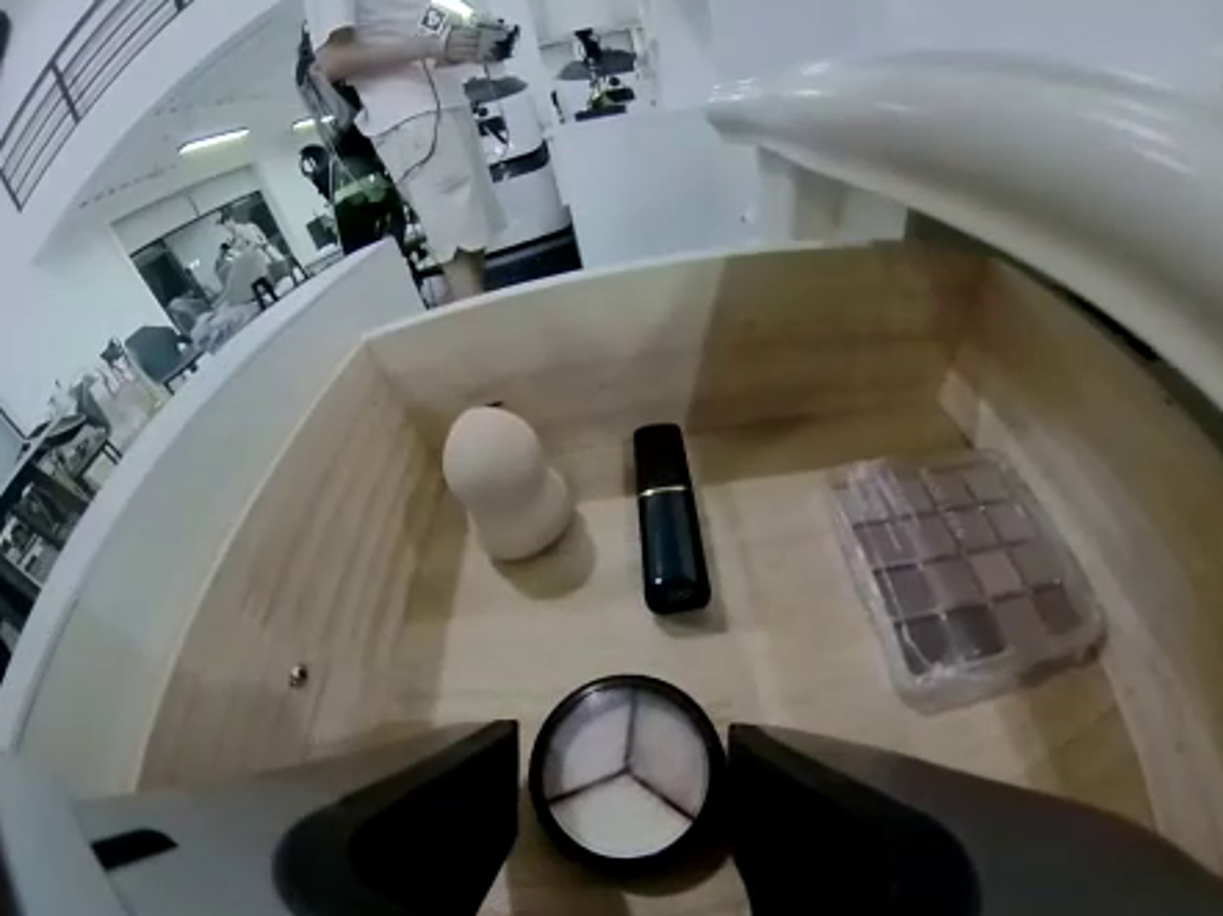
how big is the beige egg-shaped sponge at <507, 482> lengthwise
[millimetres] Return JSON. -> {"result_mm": 57}
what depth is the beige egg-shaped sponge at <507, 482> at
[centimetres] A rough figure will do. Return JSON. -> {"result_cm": 13}
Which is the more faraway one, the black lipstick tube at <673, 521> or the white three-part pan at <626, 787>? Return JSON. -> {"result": "black lipstick tube"}
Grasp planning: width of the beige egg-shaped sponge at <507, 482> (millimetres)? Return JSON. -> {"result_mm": 32}
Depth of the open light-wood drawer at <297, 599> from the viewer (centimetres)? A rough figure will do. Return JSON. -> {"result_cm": 10}
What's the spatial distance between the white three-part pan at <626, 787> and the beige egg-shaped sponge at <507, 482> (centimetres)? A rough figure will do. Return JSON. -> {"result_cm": 10}
